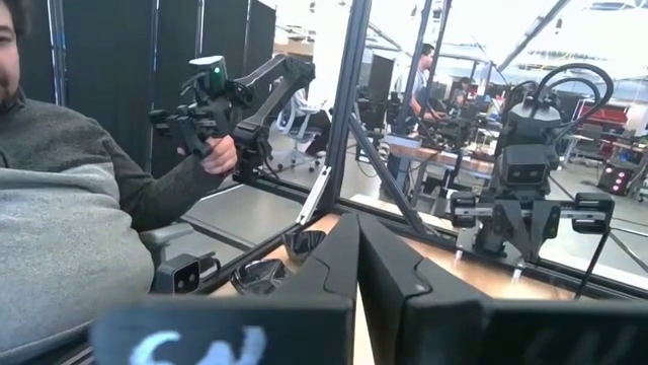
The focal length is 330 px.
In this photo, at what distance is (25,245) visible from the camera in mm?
439

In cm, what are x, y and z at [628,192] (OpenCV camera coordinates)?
(341.3, 11.1, 364.7)

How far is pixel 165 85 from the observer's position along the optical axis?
242.0 centimetres

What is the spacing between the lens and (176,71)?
247.9cm

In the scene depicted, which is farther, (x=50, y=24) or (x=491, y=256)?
(x=50, y=24)

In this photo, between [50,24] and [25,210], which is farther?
[50,24]

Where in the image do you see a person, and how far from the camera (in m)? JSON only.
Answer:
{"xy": [71, 204], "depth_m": 0.507}

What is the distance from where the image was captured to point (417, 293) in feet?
0.20

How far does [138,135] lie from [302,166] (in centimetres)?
168.5

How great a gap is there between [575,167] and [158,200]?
4.57 metres

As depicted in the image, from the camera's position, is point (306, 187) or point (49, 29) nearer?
point (306, 187)

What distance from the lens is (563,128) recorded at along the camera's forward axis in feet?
1.45

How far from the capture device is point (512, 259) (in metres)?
0.64

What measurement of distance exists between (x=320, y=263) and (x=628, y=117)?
497.1 cm

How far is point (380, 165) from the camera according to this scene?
70.5 centimetres

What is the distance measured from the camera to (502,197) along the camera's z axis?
1.463ft

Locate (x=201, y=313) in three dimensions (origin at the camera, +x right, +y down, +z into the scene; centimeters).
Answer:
(-1.3, 1.4, 3.4)

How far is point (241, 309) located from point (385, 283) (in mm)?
45
